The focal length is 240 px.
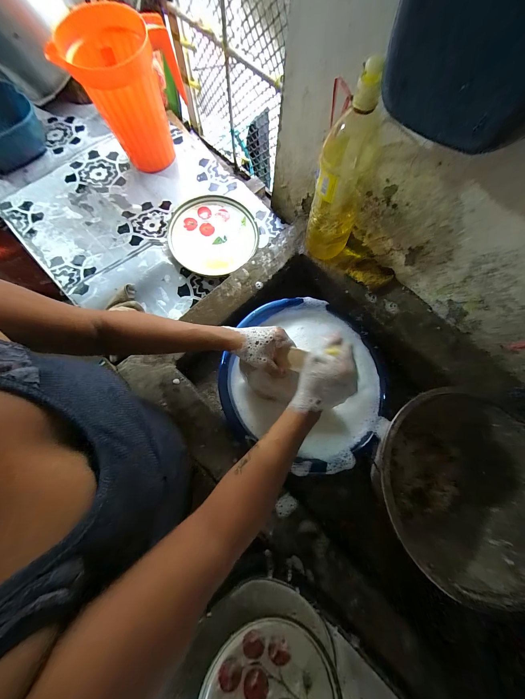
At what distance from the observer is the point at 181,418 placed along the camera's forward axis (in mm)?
452

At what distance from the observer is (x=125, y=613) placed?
166 mm

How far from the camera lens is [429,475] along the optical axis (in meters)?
0.53

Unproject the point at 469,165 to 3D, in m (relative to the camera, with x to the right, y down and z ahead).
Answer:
(0.285, -0.254, 0.325)

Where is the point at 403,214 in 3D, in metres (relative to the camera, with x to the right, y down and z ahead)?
(0.256, -0.245, 0.428)

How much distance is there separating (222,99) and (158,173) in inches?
9.65

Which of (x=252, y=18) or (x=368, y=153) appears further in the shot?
(x=252, y=18)

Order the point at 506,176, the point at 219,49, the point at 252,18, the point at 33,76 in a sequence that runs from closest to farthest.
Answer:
the point at 506,176
the point at 252,18
the point at 219,49
the point at 33,76

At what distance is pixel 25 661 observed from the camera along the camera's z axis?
11.8 centimetres

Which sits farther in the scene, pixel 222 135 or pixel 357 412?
pixel 222 135

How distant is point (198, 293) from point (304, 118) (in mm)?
391

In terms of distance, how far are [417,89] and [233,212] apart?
1.411ft

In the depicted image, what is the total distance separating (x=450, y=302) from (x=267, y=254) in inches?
15.72

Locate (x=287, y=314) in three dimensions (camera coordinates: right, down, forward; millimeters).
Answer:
(59, -80, 548)

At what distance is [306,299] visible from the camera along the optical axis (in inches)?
21.34

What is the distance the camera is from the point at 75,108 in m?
0.74

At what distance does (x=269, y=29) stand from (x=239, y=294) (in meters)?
0.47

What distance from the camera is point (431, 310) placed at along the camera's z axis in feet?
1.73

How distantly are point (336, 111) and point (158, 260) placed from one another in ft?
1.44

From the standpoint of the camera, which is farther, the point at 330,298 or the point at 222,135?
the point at 222,135

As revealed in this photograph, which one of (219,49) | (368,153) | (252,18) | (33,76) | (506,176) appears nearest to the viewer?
(506,176)

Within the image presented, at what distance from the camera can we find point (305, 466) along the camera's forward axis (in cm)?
43.5

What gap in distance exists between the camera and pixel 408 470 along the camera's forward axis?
533 millimetres
